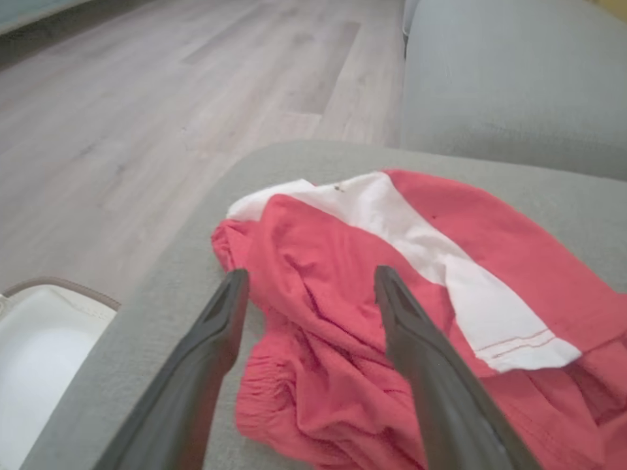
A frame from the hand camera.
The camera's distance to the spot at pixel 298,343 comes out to 159 mm.
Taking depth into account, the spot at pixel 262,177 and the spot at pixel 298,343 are 196 mm apart.
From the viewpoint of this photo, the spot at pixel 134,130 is 1044 mm away.
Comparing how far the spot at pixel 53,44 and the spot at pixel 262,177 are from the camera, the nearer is the spot at pixel 262,177.
